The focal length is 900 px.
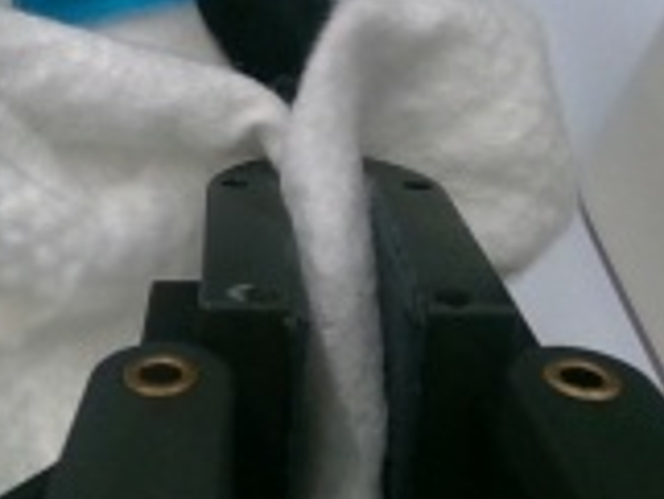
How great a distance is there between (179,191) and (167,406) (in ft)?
0.19

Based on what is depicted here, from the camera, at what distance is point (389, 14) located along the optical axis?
3.88 inches

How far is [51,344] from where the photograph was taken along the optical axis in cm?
11.2

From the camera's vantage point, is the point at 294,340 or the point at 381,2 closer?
the point at 294,340

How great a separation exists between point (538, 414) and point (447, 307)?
0.040 ft

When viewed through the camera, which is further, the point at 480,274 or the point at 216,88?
the point at 216,88

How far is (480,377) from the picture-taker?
7.9cm

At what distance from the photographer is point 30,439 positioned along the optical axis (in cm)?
10.4

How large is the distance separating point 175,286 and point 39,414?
0.03m

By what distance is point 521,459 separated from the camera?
70mm

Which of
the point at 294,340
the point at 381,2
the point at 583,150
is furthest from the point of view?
the point at 583,150

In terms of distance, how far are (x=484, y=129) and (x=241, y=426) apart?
5.6 cm

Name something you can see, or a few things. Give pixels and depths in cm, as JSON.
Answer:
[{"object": "white quilted wipe", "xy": [35, 183], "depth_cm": 11.3}, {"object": "black ear", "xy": [261, 14], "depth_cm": 18.2}]

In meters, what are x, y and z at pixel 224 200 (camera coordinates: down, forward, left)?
(-0.005, 0.095, 0.012)

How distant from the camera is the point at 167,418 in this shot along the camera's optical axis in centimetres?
6.5

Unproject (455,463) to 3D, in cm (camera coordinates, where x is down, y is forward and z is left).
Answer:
(1.8, 8.2, -1.0)

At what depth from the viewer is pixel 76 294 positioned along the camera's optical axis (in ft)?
0.37

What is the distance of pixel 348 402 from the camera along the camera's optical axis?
8.8 cm
